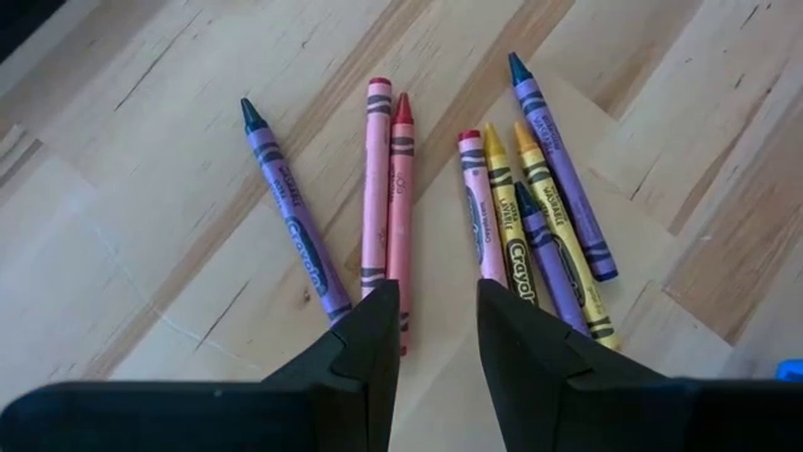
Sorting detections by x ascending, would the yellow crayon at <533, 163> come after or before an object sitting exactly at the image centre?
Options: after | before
after

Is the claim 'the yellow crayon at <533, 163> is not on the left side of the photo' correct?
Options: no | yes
yes

